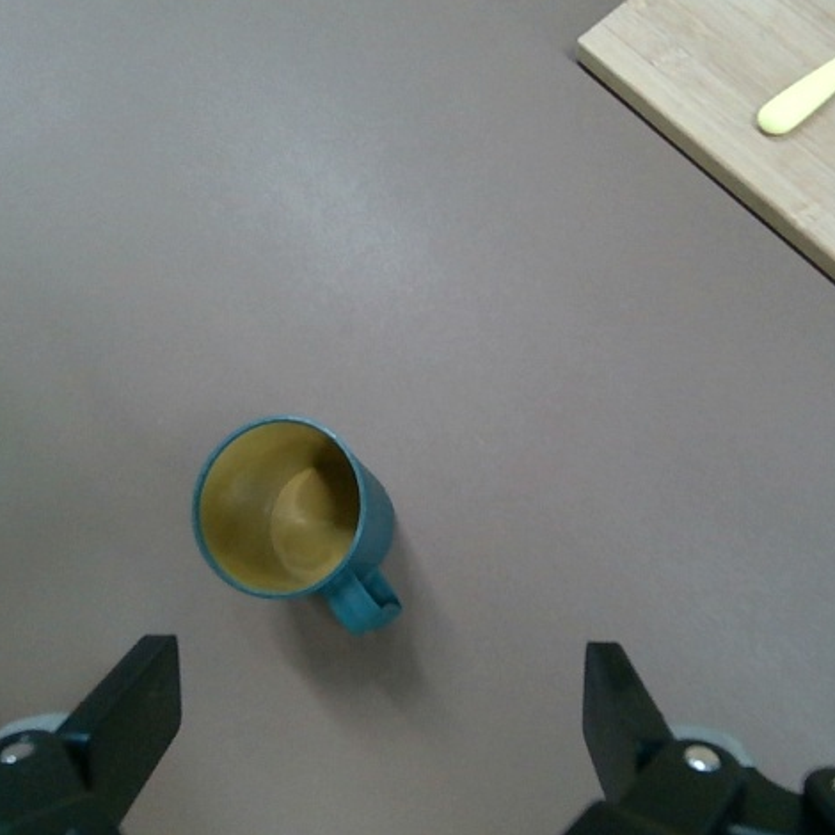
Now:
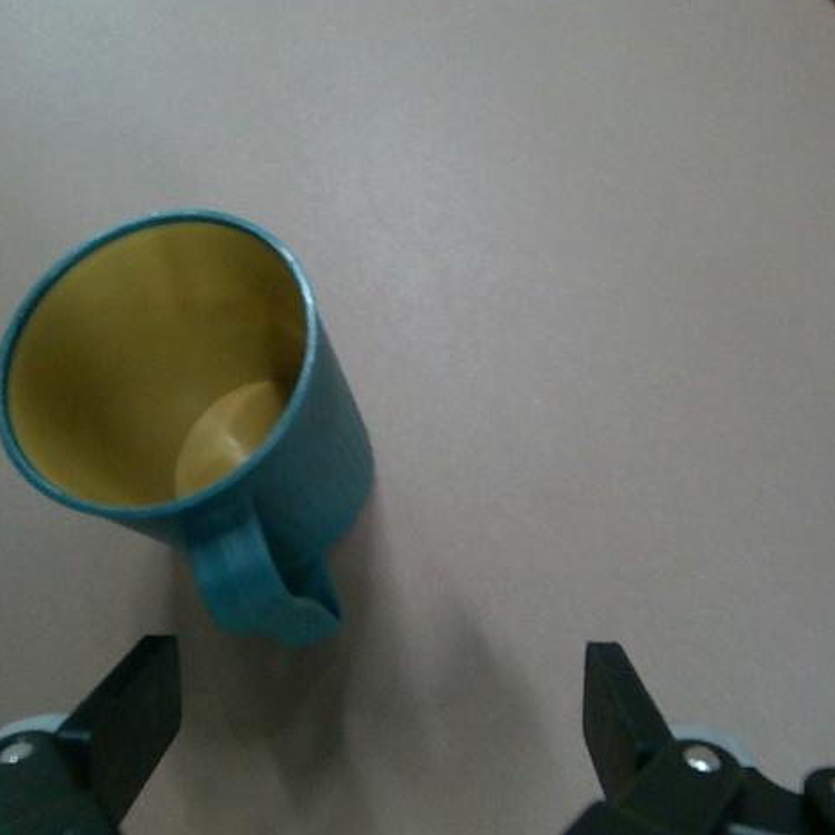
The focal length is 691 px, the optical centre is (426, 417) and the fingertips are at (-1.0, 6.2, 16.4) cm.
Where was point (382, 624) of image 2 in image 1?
[424, 600]
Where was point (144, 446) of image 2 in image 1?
[255, 534]
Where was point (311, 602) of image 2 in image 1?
[390, 605]
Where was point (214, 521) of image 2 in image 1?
[335, 584]
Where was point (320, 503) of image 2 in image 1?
[374, 547]
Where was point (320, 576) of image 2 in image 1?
[382, 583]
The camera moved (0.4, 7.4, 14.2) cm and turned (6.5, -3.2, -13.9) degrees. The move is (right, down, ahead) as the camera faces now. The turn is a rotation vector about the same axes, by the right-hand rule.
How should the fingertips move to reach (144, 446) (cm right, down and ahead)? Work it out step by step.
In image 1: (255, 534)
Lens distortion: small
Corrected for the turn = (255, 534) rotated by (-6.5, 3.2, 13.9) degrees = (259, 573)
Disparity in y = 573 - 446 = 127 px
Pixels from centre = 573 - 417 = 156 px
Depth = (focal length × move down - pixels from centre × move ahead) / disparity = (691 × 7.4 - 156 × 14.2) / 127 = (5113.4 - 2215.2) / 127 = 2898.2 / 127 = 22.8 cm
Right of the camera = (x - centre x) × depth / focal length = (144 - 426) × 22.8 / 691 = -9.3 cm
Down from the camera = (y - centre y) × depth / focal length = (446 - 417) × 22.8 / 691 = 1.0 cm
Offset = (right, down, depth) - fingertips = (-9.3, 1.0, 22.8) - (-1.0, 6.2, 16.4) = (-8.3, -5.2, 6.4) cm
Would the fingertips close on that exact spot? no
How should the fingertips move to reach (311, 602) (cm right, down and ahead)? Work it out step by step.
In image 1: (390, 605)
Lens distortion: small
Corrected for the turn = (390, 605) rotated by (-6.5, 3.2, 13.9) degrees = (372, 681)
Disparity in y = 681 - 602 = 79 px
Pixels from centre = 681 - 417 = 264 px
Depth = (focal length × move down - pixels from centre × move ahead) / disparity = (691 × 7.4 - 264 × 14.2) / 79 = (5113.4 - 3748.8) / 79 = 1364.6 / 79 = 17.3 cm
Right of the camera = (x - centre x) × depth / focal length = (311 - 426) × 17.3 / 691 = -2.9 cm
Down from the camera = (y - centre y) × depth / focal length = (602 - 417) × 17.3 / 691 = 4.6 cm
Offset = (right, down, depth) - fingertips = (-2.9, 4.6, 17.3) - (-1.0, 6.2, 16.4) = (-1.9, -1.6, 0.9) cm
Would the fingertips close on that exact spot? maybe
